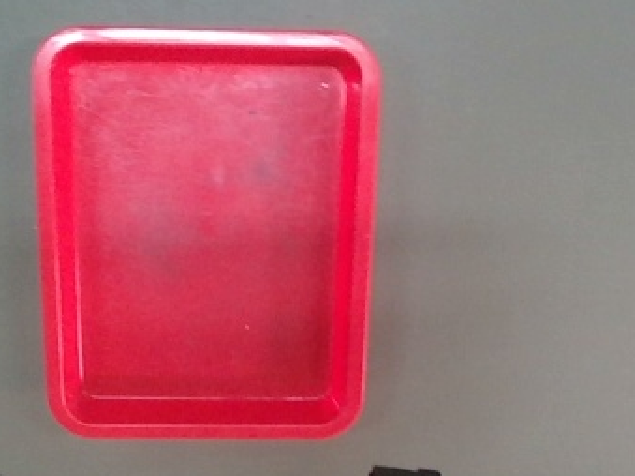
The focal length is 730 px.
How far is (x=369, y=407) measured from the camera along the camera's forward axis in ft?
2.116

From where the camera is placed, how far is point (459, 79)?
59.7 cm

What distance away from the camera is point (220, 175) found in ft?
1.935

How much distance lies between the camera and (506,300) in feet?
2.097

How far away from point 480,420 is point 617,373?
128mm

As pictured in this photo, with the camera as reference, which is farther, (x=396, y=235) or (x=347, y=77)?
(x=396, y=235)

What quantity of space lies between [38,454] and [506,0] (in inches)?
21.61

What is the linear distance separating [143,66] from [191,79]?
0.130 feet

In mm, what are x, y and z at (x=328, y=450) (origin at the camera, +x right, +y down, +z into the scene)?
(9, 191, 649)

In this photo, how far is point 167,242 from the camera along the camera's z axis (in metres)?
0.596

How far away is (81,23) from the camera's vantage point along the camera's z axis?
55.5cm

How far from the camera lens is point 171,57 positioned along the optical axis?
1.836ft

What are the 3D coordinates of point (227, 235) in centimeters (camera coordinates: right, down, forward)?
(-7.6, -0.2, 60.0)

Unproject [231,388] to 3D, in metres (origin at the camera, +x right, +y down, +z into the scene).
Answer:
(-0.076, 0.132, 0.625)

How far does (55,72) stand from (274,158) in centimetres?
18.3

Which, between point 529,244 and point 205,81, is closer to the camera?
point 205,81

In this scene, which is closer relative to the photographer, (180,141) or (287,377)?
(180,141)

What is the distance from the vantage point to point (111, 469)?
2.066 ft

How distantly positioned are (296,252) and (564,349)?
254mm

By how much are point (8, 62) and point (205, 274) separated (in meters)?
0.230

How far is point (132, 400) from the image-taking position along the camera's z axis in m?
0.614
